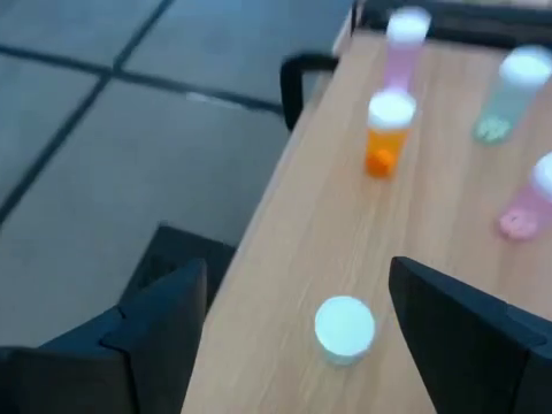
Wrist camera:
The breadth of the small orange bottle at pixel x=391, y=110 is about 24 mm.
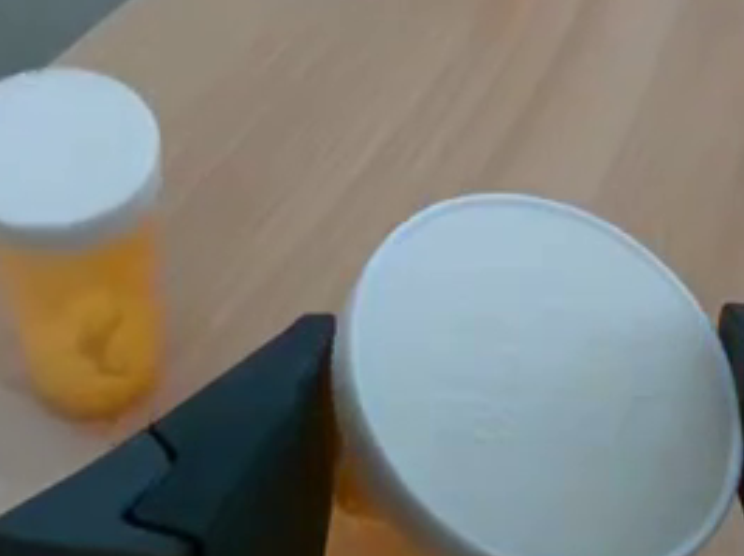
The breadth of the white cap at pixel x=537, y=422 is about 44 mm.
